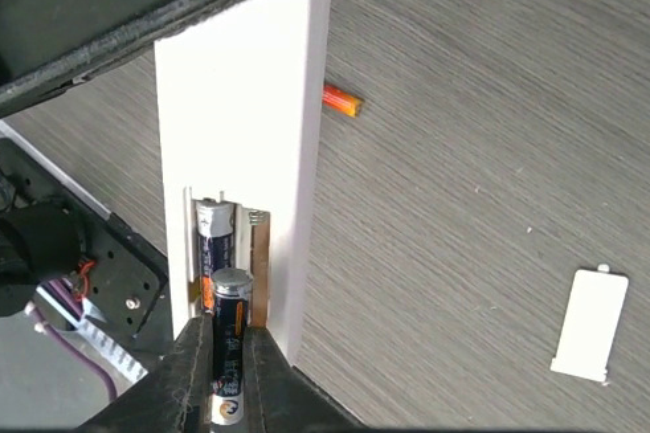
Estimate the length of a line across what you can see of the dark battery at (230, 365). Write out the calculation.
Actual span: about 3.9 cm
Endpoints: (230, 423), (232, 269)
Span in the image = sqrt((232 - 230)^2 + (423 - 269)^2) = 154 px
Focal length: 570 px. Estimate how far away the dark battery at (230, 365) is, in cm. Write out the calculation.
Depth = focal length * actual span / span in the image = 570 * 3.9 / 154 = 14.4 cm
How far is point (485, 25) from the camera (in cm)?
28.8
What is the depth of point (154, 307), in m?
0.456
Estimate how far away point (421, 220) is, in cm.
33.4
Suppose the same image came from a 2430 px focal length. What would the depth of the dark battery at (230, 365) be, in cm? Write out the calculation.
Depth = focal length * actual span / span in the image = 2430 * 3.9 / 154 = 61.5 cm
